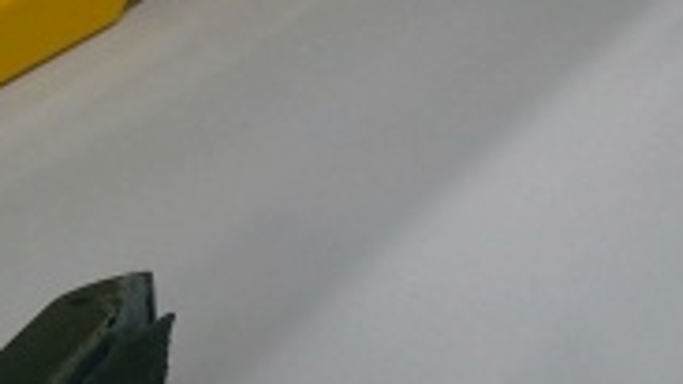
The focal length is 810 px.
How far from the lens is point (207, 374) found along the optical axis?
0.18 m

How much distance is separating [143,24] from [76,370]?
206 mm

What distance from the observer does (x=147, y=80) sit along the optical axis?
249 mm

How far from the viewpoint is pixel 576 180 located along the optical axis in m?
0.22

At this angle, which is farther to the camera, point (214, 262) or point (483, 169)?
point (483, 169)

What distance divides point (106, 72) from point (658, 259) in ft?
0.55

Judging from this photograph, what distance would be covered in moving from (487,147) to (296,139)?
5.4cm

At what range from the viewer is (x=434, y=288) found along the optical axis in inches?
7.79

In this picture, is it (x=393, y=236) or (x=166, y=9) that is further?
(x=166, y=9)

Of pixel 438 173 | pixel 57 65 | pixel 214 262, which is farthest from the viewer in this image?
pixel 57 65

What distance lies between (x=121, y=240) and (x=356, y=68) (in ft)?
0.30

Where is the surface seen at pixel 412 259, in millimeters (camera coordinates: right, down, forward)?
(18, 17, 204)

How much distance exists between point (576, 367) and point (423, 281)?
42 millimetres

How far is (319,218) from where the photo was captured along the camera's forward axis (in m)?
0.21

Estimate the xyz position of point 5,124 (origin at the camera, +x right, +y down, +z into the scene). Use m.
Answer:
(-0.094, -0.018, 0.235)

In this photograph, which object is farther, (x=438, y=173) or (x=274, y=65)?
(x=274, y=65)

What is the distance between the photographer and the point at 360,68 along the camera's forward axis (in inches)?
9.96

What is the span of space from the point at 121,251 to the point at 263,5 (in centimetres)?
10.7

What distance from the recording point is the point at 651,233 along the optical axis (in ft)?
0.69

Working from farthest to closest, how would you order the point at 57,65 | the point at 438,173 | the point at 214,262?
the point at 57,65 → the point at 438,173 → the point at 214,262

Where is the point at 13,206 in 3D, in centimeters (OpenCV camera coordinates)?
(-8.5, 0.4, 21.5)

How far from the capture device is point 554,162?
0.23 m

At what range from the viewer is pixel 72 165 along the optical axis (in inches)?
8.83
